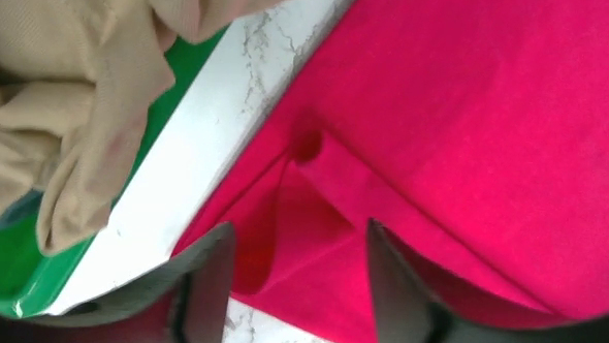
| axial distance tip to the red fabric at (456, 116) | 3.4 in |
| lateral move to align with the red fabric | 3.4 in to the right |
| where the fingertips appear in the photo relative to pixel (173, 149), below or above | below |
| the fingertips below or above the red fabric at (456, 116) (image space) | below |
